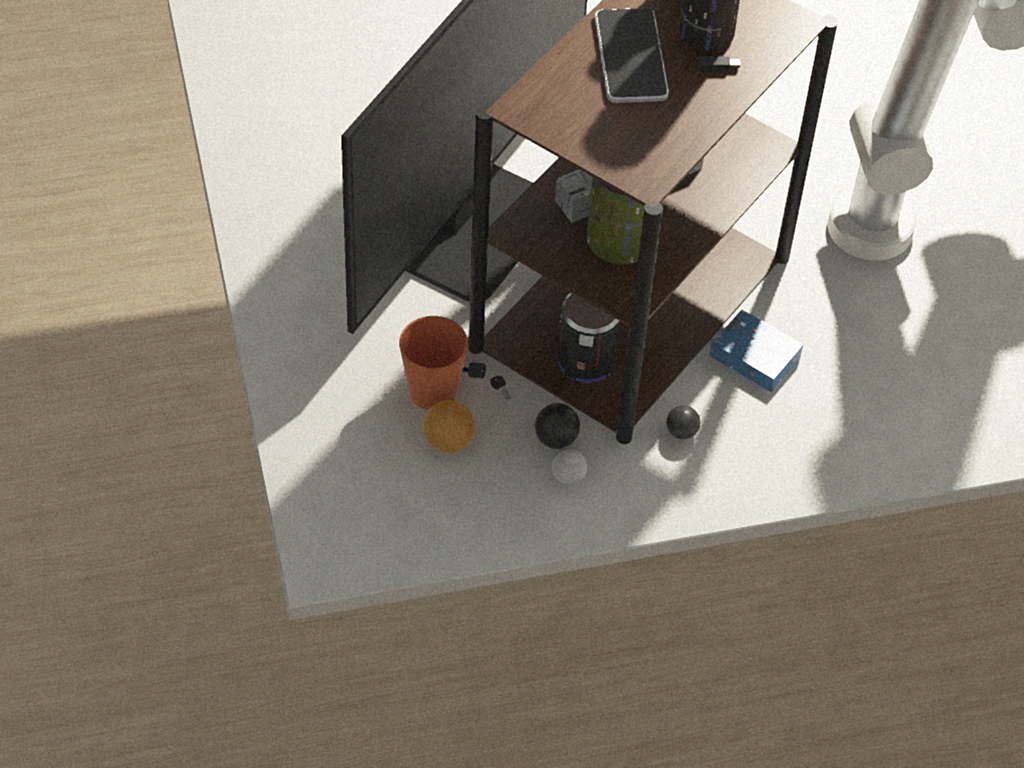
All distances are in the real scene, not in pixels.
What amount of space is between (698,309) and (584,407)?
22.1 cm

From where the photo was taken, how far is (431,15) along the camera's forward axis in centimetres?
331.3

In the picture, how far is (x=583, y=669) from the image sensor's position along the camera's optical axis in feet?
11.951

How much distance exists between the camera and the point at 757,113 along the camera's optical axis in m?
3.221

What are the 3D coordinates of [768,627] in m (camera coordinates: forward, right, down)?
(3.701, 0.411, 0.390)

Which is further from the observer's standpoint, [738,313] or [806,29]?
[738,313]

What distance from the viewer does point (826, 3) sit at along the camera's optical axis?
3.357 m

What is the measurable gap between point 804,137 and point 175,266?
1.572 metres

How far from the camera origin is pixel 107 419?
3.899m

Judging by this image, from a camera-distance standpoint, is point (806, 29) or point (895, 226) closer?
point (806, 29)

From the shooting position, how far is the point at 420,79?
8.806 ft

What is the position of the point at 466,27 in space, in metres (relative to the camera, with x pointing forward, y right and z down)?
(2.739, -0.054, -0.423)

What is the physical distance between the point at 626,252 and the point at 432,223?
0.309 metres

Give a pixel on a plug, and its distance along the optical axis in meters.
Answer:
[716, 63], 2.651 meters

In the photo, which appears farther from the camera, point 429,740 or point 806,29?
point 429,740

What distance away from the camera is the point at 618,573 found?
3.752m

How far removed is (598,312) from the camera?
112.17 inches

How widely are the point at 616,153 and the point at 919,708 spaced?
4.584ft
